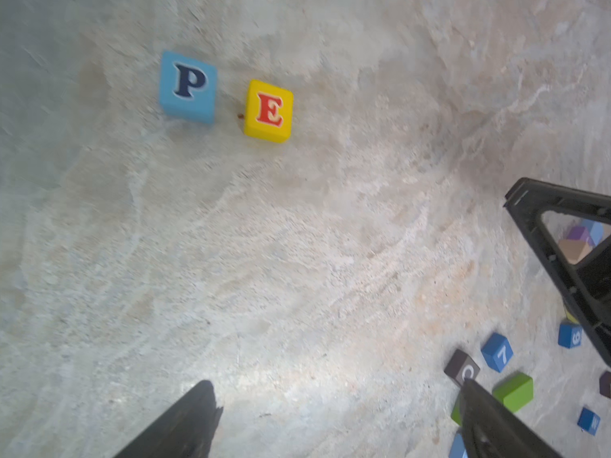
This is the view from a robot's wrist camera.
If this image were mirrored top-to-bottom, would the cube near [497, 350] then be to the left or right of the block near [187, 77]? right
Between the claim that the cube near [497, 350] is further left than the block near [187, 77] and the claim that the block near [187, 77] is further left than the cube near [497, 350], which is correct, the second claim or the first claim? the second claim
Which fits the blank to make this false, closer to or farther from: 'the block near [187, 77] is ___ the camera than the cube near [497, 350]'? farther from
